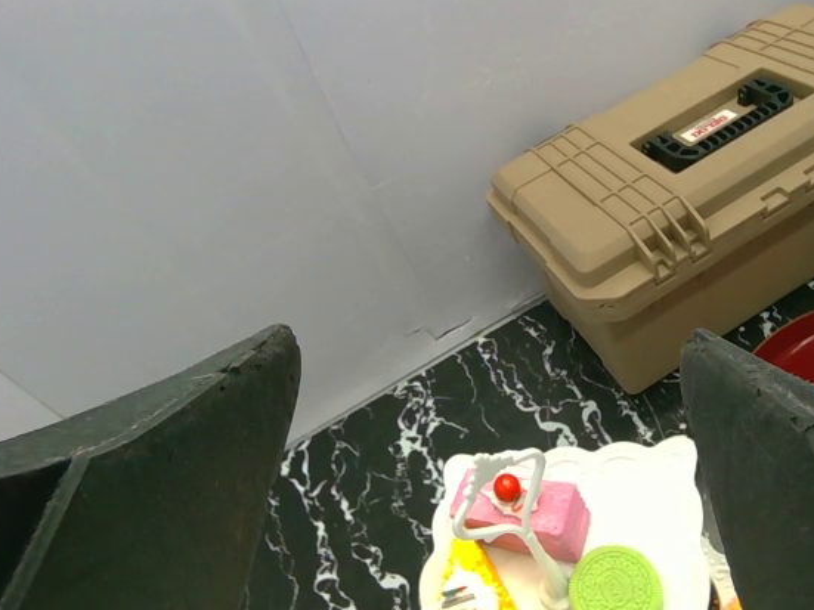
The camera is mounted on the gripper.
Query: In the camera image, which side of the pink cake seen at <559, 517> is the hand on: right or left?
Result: left
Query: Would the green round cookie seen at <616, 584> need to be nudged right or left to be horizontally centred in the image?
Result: left
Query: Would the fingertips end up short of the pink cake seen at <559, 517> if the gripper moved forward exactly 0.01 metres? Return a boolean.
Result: true
